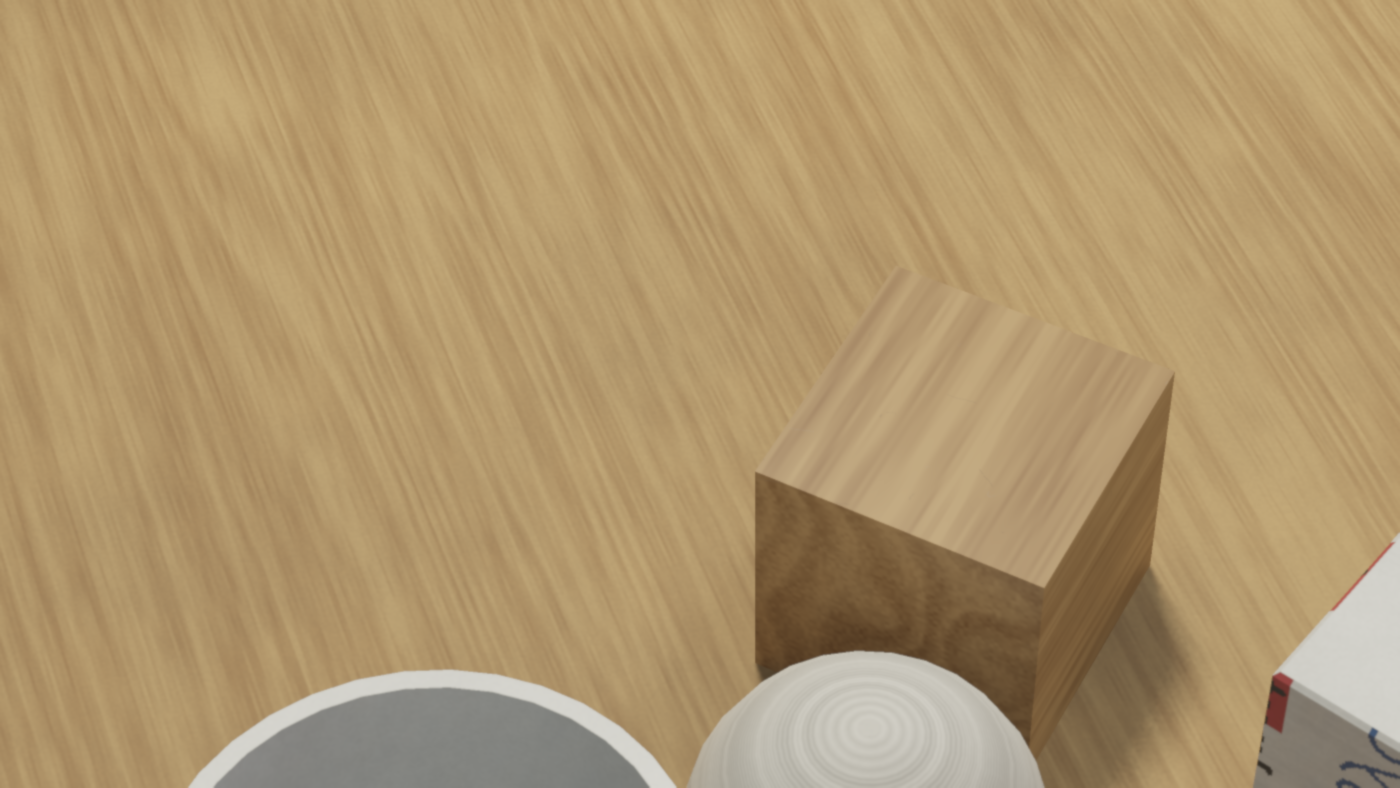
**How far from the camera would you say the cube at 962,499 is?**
approx. 58.2 centimetres

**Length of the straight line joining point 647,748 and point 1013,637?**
approx. 6.8 centimetres

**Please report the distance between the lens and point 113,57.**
approx. 72.2 centimetres

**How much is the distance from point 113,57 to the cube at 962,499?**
approx. 22.4 centimetres

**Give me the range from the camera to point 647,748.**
approx. 61.3 centimetres

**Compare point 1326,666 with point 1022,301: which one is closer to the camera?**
point 1326,666

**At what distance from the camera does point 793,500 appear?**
approx. 58.7 centimetres

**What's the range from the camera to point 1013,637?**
approx. 58.3 centimetres

